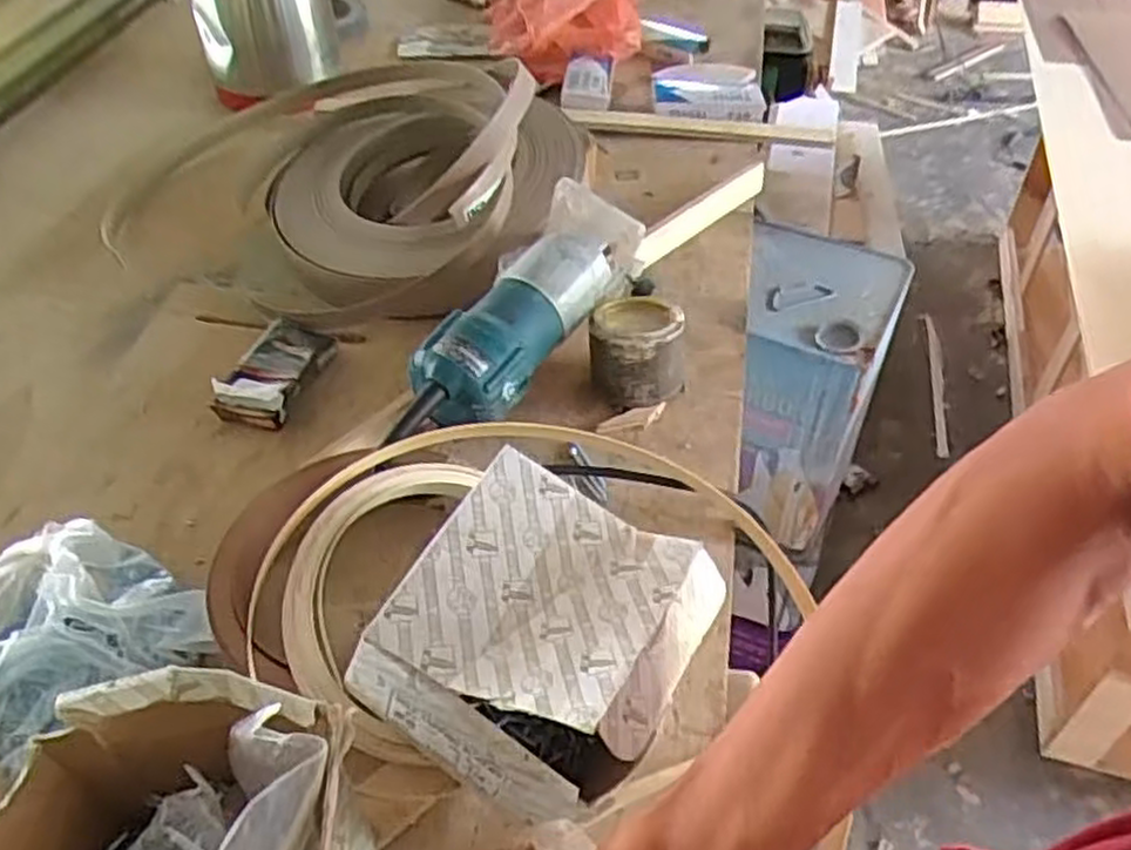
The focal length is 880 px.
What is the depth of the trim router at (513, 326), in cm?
65.7
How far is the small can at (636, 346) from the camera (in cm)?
69.8
